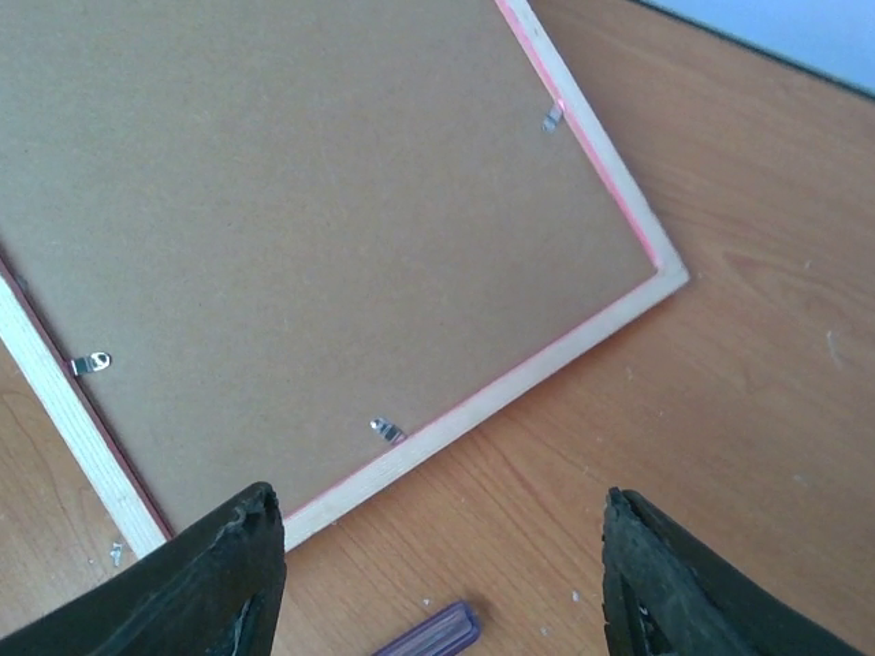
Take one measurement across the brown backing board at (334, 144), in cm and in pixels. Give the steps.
Real span ≈ 31.6 cm
Edge pixels: (45, 321), (512, 36)
Span in pixels = √((512 - 45)² + (321 - 36)²) = 547 px
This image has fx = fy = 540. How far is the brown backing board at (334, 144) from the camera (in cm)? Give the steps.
Depth = focal length · real span / span in pixels = 540 · 31.6 / 547 = 31.2 cm
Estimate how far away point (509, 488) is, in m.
0.294
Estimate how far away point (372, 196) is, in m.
0.305
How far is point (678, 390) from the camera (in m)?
0.312
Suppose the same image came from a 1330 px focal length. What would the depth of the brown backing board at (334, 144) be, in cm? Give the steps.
Depth = focal length · real span / span in pixels = 1330 · 31.6 / 547 = 76.8 cm
